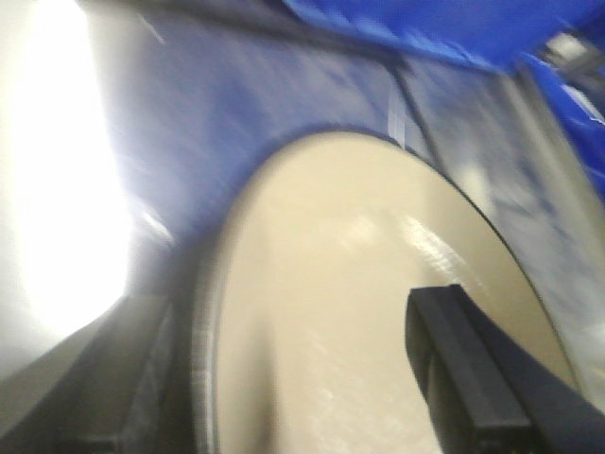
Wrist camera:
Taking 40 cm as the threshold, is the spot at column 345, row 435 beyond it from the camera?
no
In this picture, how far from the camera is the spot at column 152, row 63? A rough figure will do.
about 23 cm
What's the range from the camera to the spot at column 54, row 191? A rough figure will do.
about 18 cm
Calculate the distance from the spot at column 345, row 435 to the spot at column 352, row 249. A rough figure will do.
about 8 cm
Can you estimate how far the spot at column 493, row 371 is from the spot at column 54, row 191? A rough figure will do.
about 17 cm
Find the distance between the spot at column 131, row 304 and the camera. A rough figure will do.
about 10 cm
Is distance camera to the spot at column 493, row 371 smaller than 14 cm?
yes
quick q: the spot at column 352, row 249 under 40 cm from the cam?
yes
